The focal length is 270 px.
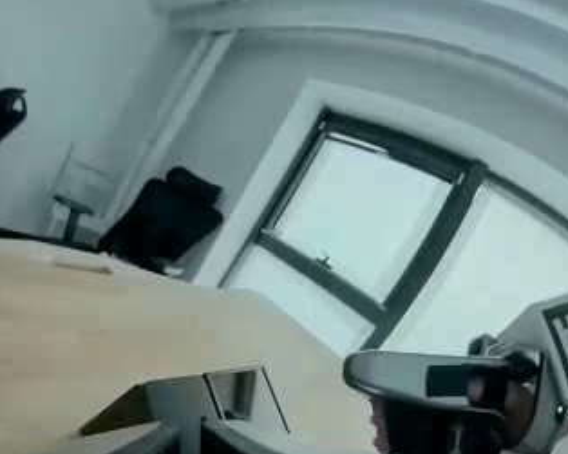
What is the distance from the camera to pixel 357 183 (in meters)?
1.687

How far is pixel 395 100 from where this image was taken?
1.390 metres

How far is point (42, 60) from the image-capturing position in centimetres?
118.5

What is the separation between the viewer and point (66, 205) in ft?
3.085

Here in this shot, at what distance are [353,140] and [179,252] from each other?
1.202m

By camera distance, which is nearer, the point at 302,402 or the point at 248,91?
the point at 302,402

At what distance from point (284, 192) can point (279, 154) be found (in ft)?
0.805

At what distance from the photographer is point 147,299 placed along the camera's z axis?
39.8 cm

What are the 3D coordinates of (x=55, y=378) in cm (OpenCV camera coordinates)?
(-18.5, 12.5, 15.0)

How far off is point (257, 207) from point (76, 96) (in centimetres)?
142.0

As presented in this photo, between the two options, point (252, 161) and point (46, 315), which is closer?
point (46, 315)

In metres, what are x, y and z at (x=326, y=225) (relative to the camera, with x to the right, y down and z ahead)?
(0.246, -0.012, 1.693)

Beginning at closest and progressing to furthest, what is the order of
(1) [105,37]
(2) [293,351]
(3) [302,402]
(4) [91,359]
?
(4) [91,359]
(3) [302,402]
(2) [293,351]
(1) [105,37]

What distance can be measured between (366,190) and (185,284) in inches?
51.56

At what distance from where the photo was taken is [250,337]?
0.531m

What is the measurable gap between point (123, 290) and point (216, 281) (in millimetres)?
1353

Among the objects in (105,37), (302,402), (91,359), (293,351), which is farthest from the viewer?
(105,37)

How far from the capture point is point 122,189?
169.0 cm

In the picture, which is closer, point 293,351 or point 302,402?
point 302,402

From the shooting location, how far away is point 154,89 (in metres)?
1.911

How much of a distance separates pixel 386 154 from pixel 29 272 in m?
1.713

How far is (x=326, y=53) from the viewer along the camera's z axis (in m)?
1.607

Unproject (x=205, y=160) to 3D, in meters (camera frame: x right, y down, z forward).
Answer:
(-0.486, -0.448, 1.758)
